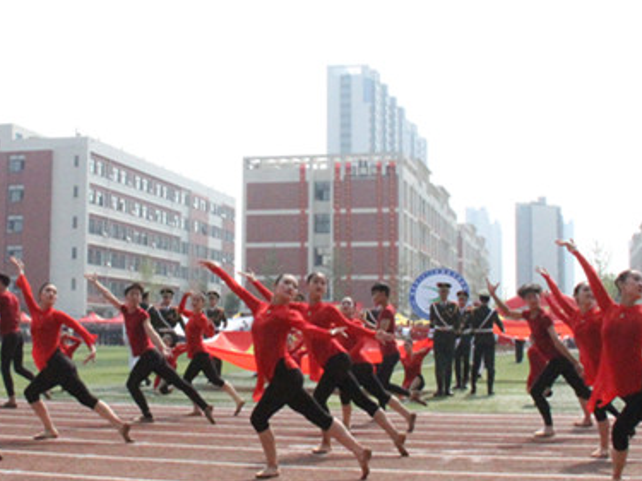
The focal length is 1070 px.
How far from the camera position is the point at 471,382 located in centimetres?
2237

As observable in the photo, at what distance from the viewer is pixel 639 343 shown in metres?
9.40

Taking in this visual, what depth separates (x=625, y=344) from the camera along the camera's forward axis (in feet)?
30.8

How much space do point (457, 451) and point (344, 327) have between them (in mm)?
2653

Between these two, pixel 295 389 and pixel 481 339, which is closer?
pixel 295 389

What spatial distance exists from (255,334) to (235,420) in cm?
624

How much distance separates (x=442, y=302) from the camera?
21.0m

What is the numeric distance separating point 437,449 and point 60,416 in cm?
607

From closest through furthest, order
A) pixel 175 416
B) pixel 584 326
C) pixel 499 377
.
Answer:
pixel 584 326 < pixel 175 416 < pixel 499 377

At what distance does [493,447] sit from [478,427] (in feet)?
8.71

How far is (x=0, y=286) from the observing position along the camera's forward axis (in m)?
15.4

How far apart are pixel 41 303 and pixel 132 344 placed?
3.35 m

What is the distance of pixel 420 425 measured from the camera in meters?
15.3

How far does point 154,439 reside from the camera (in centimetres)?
1290

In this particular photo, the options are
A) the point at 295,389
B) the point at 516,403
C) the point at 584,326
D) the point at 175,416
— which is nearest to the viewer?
the point at 295,389

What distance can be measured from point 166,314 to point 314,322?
28.5ft

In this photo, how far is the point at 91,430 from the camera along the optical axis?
13572mm

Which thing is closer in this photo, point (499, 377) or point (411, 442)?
point (411, 442)

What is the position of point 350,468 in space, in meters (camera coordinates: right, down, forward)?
(0.27, 2.23, 10.68)

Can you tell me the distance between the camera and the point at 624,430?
364 inches

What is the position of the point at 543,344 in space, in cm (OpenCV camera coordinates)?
(282, 133, 1416)

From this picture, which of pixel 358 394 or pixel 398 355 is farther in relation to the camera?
pixel 398 355

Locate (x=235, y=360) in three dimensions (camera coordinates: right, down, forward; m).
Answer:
(-1.62, 2.26, 20.25)
